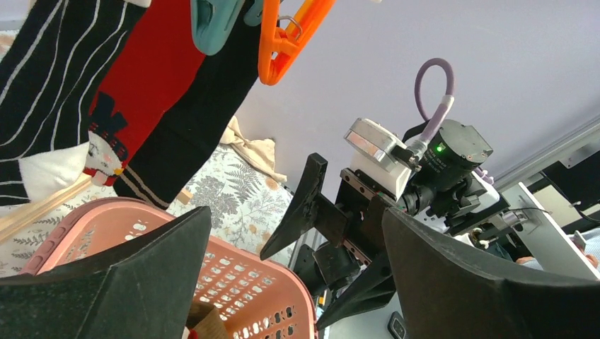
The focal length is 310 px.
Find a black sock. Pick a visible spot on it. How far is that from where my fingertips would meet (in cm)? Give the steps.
Where the fingertips would meet: pixel (297, 210), depth ≈ 14.9 cm
Black sock: pixel (180, 145), depth ≈ 29.2 cm
Ahead = object depth - fingertip depth = 29.2 - 14.9 = 14.3 cm
Right of the fingertips ≈ -11.5 cm
Down from the fingertips ≈ -4.5 cm
Distance = √(ahead² + right² + down²) = √(14.3² + (-11.5)² + (-4.5)²) = 18.9 cm
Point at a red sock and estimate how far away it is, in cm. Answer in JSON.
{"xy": [148, 79], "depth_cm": 25.9}
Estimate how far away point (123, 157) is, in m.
0.297
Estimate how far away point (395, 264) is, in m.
0.128
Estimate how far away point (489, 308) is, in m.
0.066
